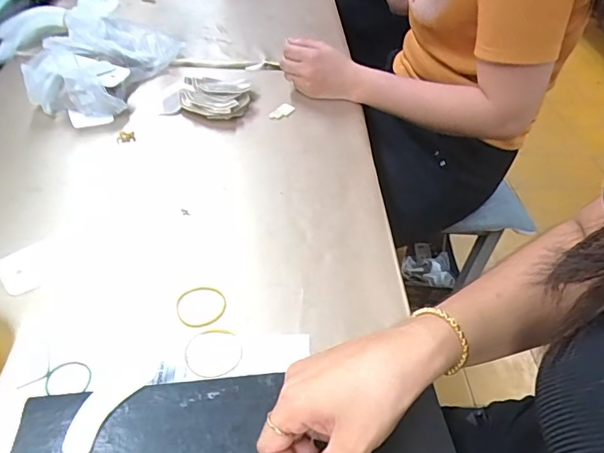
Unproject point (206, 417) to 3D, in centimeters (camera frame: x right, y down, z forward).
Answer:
(-6.9, 13.8, 33.7)

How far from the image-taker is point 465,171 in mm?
738

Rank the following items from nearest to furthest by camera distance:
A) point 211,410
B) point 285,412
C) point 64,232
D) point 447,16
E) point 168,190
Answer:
point 285,412, point 211,410, point 64,232, point 168,190, point 447,16

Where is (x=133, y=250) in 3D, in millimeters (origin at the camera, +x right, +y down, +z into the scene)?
(-171, 25, 472)

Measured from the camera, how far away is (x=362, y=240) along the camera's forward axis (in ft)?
1.641

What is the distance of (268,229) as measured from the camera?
0.499 meters

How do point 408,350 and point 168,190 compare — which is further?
point 168,190

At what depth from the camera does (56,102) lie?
0.601 metres

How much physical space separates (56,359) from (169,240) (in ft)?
0.503

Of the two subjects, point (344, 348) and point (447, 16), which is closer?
point (344, 348)

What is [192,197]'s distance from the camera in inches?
20.46

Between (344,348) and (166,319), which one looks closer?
(344,348)

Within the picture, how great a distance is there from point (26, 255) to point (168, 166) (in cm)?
18.7

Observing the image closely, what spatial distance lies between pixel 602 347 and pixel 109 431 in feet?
1.010

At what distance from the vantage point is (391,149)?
0.696m

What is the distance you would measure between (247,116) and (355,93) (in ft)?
0.525

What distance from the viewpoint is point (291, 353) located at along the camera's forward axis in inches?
15.83

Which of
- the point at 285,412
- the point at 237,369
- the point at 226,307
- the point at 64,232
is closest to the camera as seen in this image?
the point at 285,412

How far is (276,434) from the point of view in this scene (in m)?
0.287

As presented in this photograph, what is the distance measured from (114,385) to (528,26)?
1.889 ft

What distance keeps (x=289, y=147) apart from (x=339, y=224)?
0.148 m

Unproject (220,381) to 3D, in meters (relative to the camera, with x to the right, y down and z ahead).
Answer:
(-0.063, 0.119, 0.356)

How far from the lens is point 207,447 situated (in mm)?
324
